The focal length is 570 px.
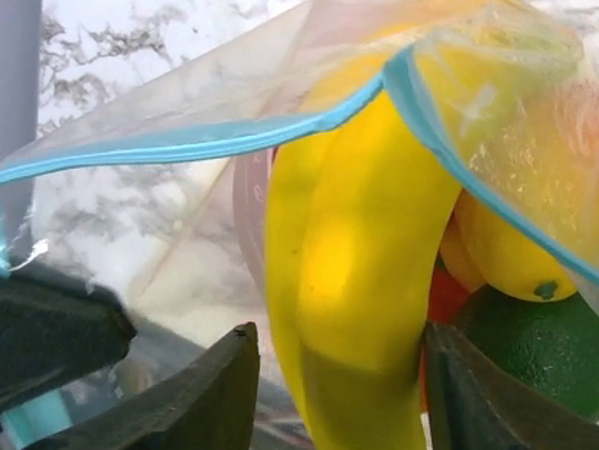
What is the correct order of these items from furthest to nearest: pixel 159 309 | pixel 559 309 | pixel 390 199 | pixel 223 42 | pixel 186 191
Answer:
pixel 159 309
pixel 186 191
pixel 223 42
pixel 559 309
pixel 390 199

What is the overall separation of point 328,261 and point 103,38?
0.460 metres

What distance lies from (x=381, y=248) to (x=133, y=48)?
426mm

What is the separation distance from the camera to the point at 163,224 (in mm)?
481

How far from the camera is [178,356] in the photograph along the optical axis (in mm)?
480

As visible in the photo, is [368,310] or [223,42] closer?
[368,310]

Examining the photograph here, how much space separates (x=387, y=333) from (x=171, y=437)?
0.061 m

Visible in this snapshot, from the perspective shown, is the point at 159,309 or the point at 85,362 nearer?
the point at 85,362

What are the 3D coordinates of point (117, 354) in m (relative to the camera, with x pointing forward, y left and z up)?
(0.127, 0.039, -0.028)

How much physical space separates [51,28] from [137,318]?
287 mm

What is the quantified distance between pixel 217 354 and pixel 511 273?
89 mm

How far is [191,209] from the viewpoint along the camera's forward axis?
45.9cm

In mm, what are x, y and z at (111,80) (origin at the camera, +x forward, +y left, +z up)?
(516, 159, 123)

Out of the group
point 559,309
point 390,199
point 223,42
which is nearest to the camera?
point 390,199

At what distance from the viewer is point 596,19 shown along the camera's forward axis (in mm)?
264

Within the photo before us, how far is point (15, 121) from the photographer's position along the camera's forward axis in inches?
25.32

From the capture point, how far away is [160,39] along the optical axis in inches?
18.53

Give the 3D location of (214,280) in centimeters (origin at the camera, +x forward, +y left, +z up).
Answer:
(44.6, 6.5, -4.4)

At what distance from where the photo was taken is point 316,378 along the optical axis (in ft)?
0.441

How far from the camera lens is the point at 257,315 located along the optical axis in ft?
1.372

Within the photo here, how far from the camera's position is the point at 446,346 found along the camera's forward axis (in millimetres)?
119

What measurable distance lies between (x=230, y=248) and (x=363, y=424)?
0.305m

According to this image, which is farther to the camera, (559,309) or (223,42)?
(223,42)
